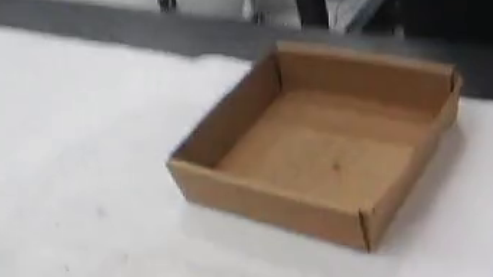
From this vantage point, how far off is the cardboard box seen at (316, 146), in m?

Around 0.519 metres

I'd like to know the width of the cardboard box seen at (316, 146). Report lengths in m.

Around 0.162 metres

